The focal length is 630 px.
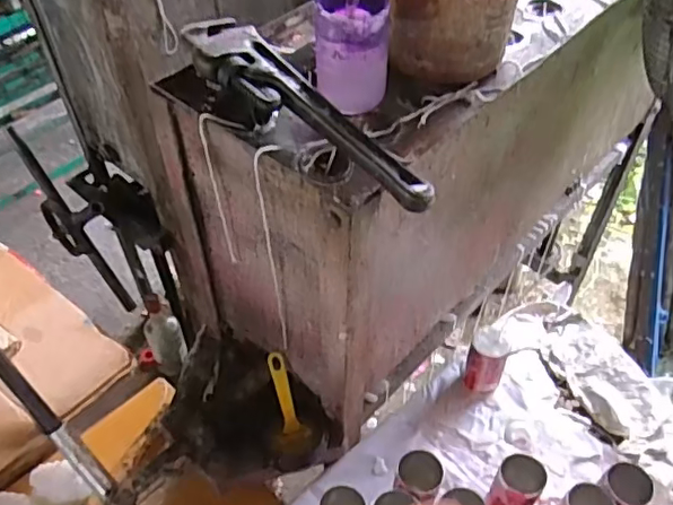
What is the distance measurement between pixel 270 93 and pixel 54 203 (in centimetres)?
82.3

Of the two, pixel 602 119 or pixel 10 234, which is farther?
pixel 10 234

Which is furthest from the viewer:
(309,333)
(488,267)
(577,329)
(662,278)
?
(662,278)

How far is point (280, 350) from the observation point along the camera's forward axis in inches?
29.59

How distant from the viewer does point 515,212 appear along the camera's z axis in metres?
0.84

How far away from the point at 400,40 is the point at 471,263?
31.8 centimetres

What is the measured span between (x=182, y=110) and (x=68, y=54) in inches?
28.14

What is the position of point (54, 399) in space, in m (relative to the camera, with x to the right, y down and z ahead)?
(-0.304, 0.159, 0.673)

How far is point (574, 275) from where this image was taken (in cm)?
140.4

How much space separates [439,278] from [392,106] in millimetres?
232

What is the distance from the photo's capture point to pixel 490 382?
842 mm

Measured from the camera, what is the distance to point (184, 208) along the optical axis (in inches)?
27.21

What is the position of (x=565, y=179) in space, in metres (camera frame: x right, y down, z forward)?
(0.341, -0.109, 0.933)

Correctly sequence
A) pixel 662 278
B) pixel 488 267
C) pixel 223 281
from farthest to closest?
pixel 662 278 → pixel 488 267 → pixel 223 281

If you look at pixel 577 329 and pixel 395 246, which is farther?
pixel 577 329

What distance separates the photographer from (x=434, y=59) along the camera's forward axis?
61.2 cm

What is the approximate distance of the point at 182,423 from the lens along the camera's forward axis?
28.37 inches

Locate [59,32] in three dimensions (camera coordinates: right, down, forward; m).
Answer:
(-0.491, -0.389, 1.142)

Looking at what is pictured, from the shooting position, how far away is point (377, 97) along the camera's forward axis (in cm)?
60.4

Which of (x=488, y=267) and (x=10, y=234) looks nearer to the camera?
(x=488, y=267)

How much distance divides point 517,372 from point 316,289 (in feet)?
1.76

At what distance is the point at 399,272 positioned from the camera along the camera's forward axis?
642 millimetres

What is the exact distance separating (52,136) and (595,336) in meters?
1.92
